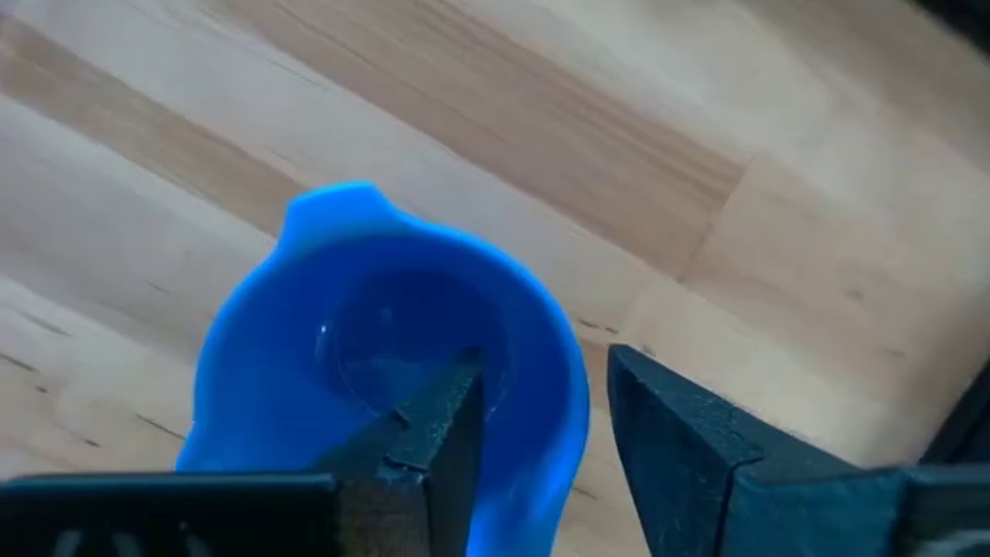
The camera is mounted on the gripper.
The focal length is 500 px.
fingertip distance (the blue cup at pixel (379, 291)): 2in
